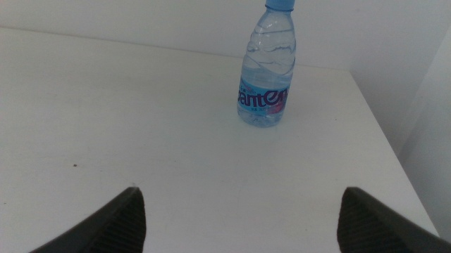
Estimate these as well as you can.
Operator: In the wrist image, what vertical offset does the bottle at pixel (x=268, y=60) have from the end effector's pointing axis? In cm, please.
Robot: 1.6 cm up
Operator: Left or right of the gripper: the bottle at pixel (x=268, y=60)?
Robot: right
Operator: how much further does the gripper need to advance to be level with the bottle at pixel (x=268, y=60)
In cm, please.
Robot: about 28.9 cm
